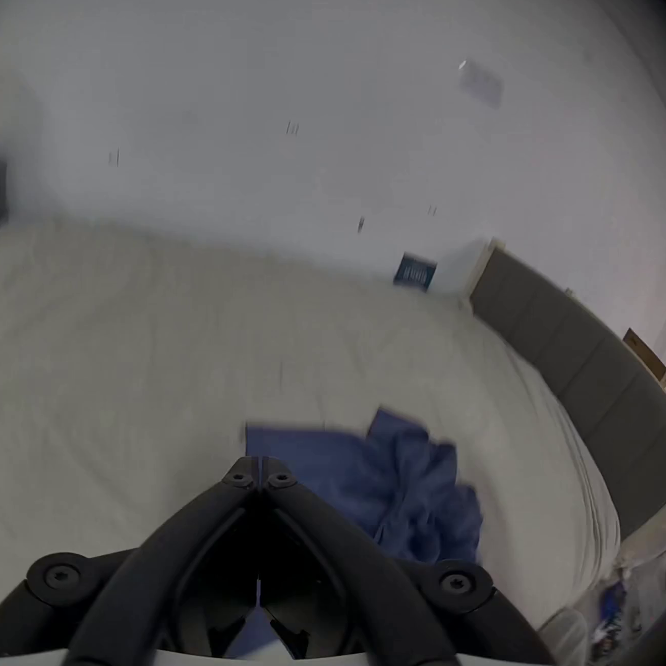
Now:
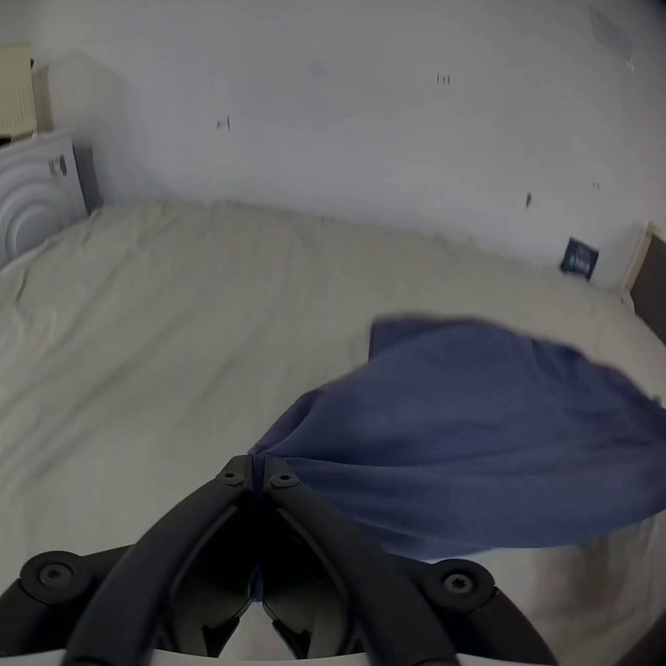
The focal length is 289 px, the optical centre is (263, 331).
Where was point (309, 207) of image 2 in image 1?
[175, 229]
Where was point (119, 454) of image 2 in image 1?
[13, 377]
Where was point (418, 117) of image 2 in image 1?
[269, 158]
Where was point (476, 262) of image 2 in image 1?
[300, 273]
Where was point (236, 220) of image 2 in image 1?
[111, 238]
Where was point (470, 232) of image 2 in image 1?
[309, 251]
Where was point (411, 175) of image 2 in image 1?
[259, 204]
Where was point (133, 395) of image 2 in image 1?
[24, 346]
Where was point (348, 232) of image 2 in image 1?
[195, 250]
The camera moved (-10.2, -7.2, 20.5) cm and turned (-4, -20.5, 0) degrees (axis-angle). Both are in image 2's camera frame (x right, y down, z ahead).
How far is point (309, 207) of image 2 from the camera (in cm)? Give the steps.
Same point in image 1: (175, 229)
Lens distortion: too large to triangulate
Estimated depth ≈ 85.4 cm
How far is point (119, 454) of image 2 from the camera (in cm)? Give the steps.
Same point in image 1: (13, 377)
Lens distortion: too large to triangulate
Estimated depth ≈ 23.1 cm
